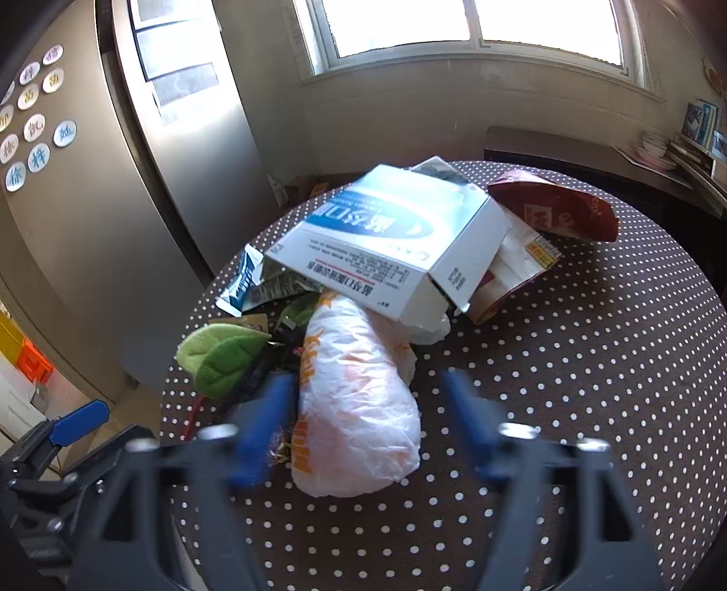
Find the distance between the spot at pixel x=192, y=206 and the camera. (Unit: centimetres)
That's 75.7 cm.

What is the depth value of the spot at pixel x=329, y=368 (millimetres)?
The spot at pixel x=329, y=368 sits about 104 mm away.

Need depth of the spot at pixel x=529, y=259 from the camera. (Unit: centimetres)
Somewhere near 16.9 cm.

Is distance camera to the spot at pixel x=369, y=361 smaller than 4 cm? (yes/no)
No

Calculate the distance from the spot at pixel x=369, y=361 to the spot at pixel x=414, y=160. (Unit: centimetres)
That's roughly 123.6 cm.

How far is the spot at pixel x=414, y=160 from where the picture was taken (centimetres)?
Estimated at 112.8 cm.

